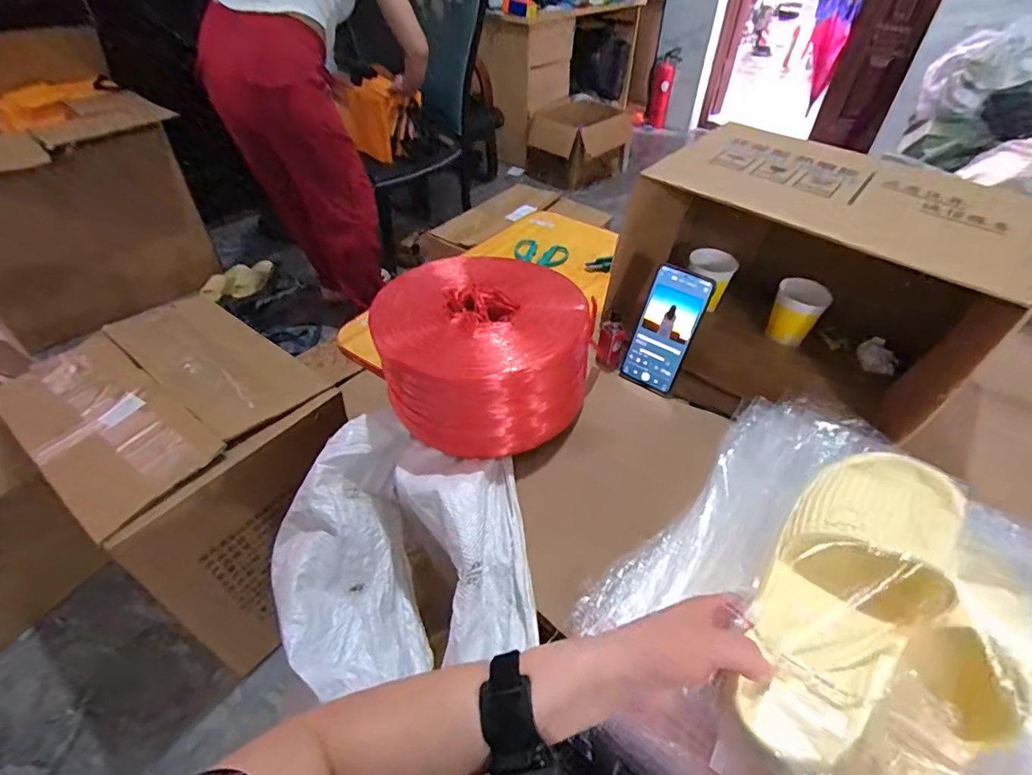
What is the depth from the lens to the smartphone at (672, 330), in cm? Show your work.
Edges: (690, 272), (644, 387)
Physical span across the line of sight ≈ 16.0 cm
Span in pixels = √((690 - 644)² + (387 - 272)²) = 124 px
Focal length ≈ 510 px
Distance = focal length · physical span / span in pixels = 510 · 16.0 / 124 = 65.8 cm
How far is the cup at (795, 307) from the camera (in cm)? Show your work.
Edges: (814, 281), (770, 338)
Physical span across the line of sight ≈ 10.6 cm
Span in pixels = √((814 - 770)² + (338 - 281)²) = 72 px
Distance = focal length · physical span / span in pixels = 510 · 10.6 / 72 = 75.1 cm
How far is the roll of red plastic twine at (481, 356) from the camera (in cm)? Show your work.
Edges: (368, 328), (593, 328)
Physical span across the line of sight ≈ 28.5 cm
Span in pixels = 593 - 368 = 225 px
Distance = focal length · physical span / span in pixels = 510 · 28.5 / 225 = 64.6 cm
